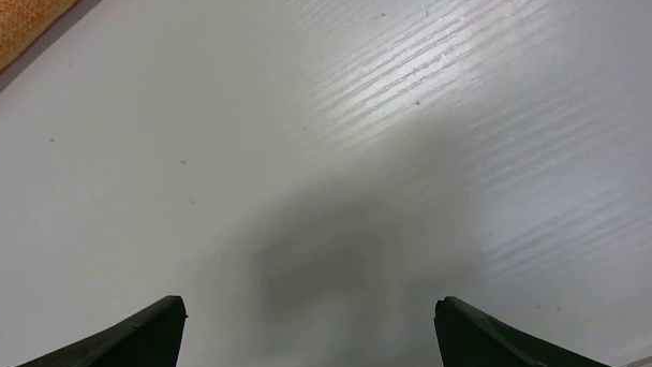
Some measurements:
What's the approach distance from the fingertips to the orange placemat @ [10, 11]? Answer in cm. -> 11.8 cm
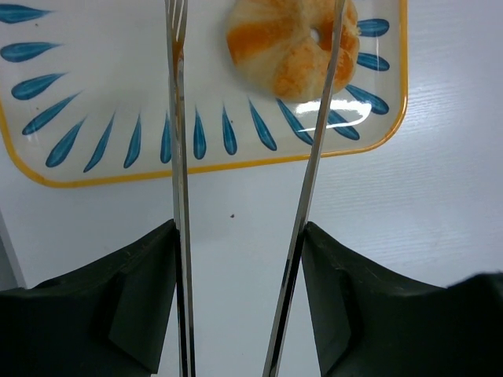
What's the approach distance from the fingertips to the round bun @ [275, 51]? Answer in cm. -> 13.9 cm
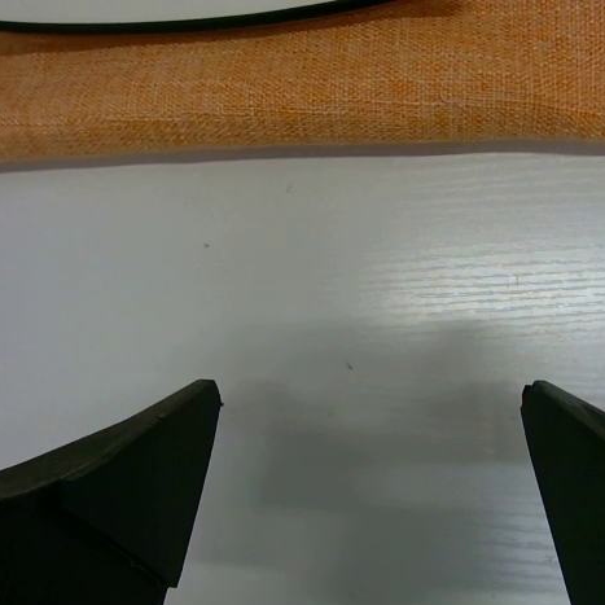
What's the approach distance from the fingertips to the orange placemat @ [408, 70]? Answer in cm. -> 9.9 cm
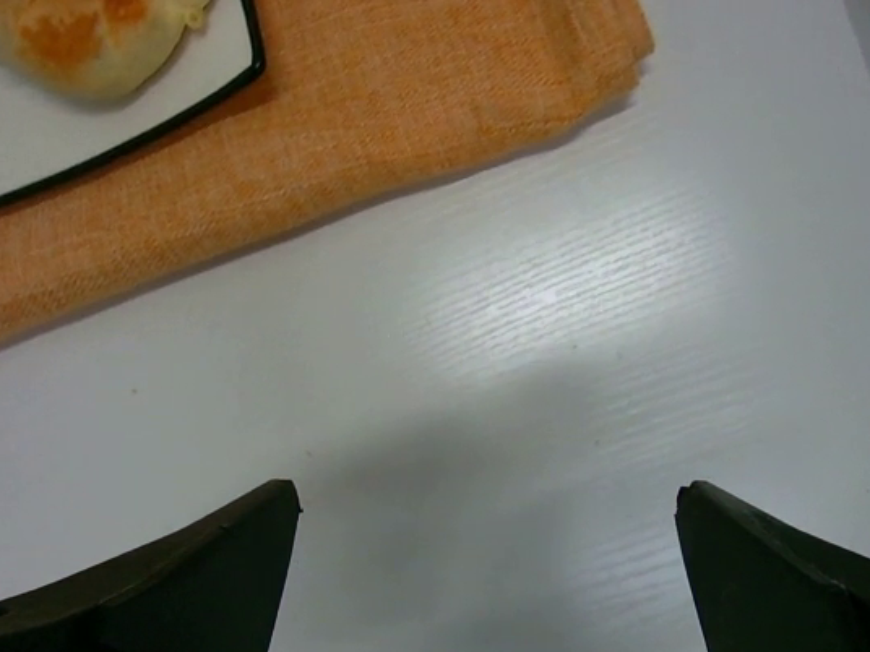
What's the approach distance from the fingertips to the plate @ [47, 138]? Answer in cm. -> 14.7 cm
